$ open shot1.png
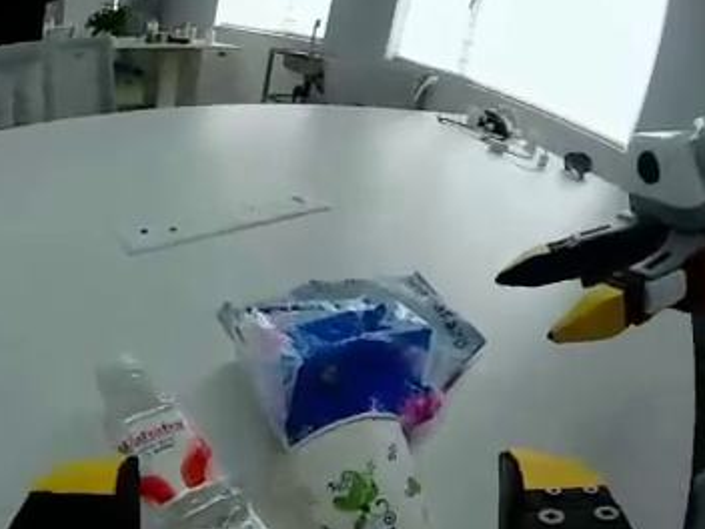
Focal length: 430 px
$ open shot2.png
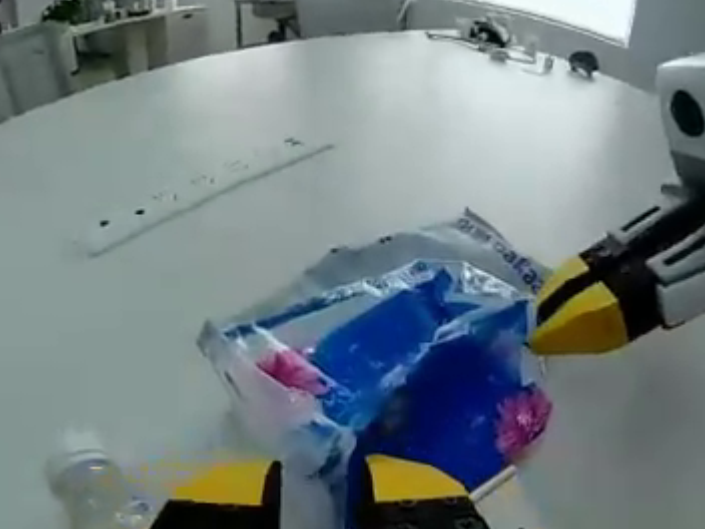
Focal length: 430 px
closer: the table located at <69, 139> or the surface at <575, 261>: surface at <575, 261>
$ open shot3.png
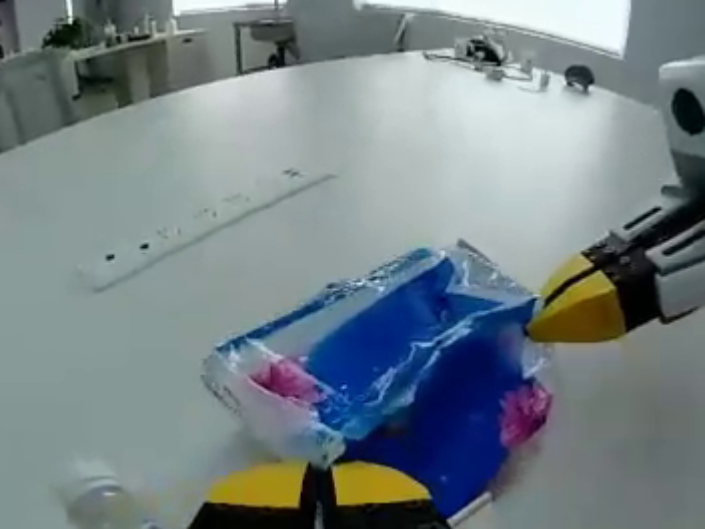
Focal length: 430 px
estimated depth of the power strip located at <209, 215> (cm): 40.1
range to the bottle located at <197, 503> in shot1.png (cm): 15.6
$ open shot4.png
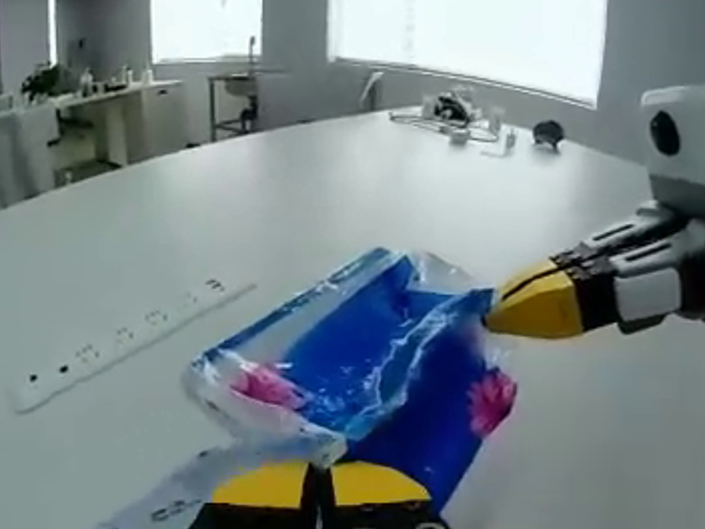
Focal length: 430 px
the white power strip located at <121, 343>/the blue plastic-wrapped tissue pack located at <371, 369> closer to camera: blue plastic-wrapped tissue pack
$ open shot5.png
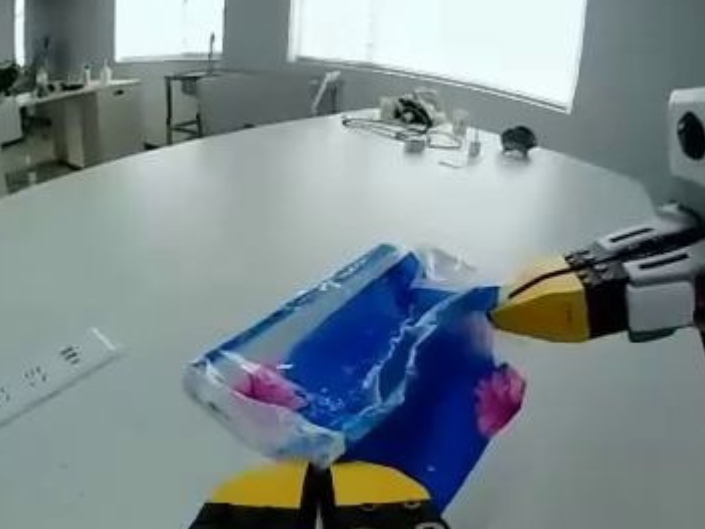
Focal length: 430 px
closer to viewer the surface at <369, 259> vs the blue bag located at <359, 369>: blue bag located at <359, 369>
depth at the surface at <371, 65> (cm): 229.5
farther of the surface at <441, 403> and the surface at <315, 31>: surface at <315, 31>
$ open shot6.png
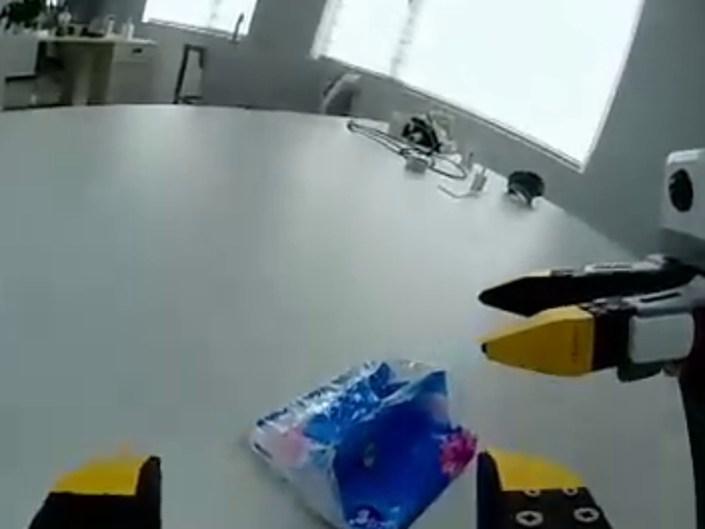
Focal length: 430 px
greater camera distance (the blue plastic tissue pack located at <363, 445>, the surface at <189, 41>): surface at <189, 41>
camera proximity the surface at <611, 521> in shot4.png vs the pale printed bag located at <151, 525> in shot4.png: pale printed bag located at <151, 525> in shot4.png
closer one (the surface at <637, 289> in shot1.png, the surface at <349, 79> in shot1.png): surface at <637, 289> in shot1.png
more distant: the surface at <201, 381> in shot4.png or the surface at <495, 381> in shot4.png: surface at <495, 381> in shot4.png
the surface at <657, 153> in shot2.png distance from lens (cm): 64.0
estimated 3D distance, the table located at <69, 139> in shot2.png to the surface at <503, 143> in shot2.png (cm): 60.4
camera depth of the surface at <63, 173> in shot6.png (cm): 43.7
